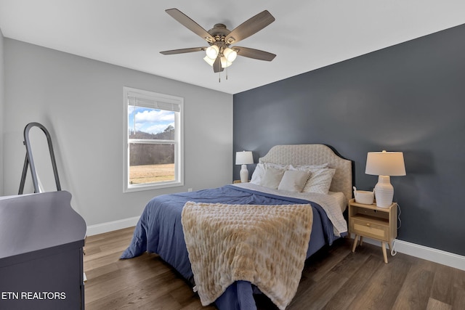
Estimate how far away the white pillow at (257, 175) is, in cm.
367.0
